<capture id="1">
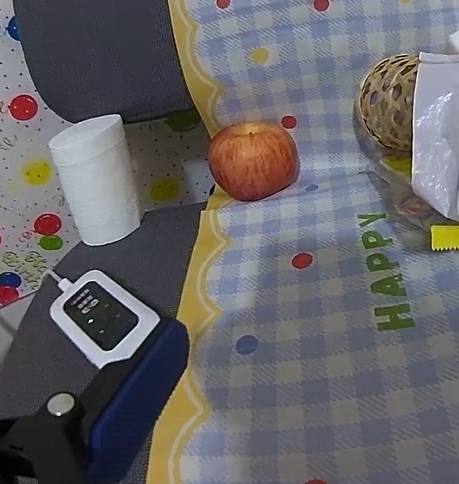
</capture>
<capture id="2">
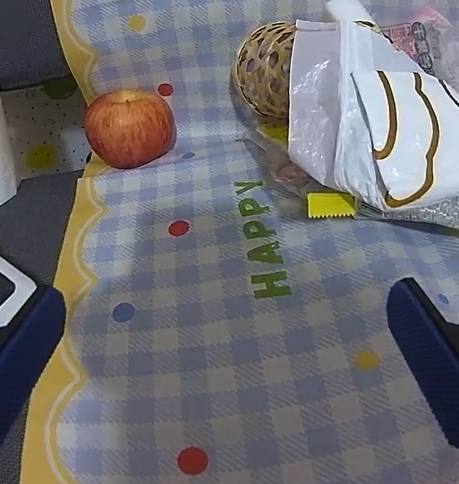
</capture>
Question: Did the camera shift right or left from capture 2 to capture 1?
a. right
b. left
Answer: b.

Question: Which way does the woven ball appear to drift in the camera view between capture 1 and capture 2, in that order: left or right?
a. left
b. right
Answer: a.

